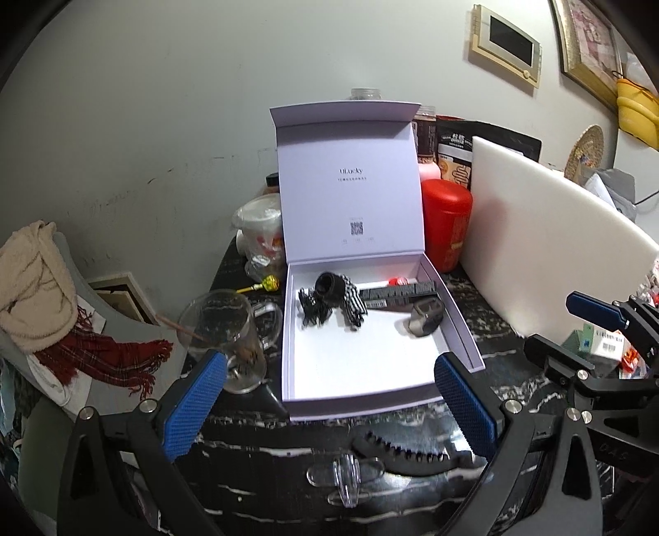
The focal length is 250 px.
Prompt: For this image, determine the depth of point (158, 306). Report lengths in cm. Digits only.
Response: 77.8

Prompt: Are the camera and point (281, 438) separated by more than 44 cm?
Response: No

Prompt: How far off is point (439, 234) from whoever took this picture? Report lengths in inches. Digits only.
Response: 15.2

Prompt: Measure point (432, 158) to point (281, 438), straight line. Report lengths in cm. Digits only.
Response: 52.1

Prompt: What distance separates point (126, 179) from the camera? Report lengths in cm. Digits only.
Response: 48.1

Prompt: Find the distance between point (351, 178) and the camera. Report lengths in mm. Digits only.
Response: 368

